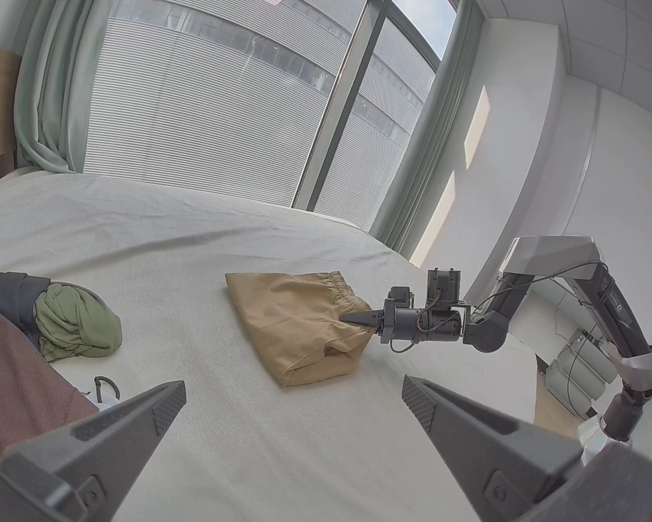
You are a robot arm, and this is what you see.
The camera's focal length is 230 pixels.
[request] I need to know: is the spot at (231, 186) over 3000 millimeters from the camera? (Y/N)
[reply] N
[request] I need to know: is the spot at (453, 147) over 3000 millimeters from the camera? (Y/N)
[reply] N
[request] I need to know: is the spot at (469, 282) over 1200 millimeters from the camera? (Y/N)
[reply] Y
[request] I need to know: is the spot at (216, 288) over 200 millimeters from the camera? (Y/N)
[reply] Y
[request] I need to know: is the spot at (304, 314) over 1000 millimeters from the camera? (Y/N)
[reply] N
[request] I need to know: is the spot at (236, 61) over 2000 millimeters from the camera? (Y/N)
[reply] N
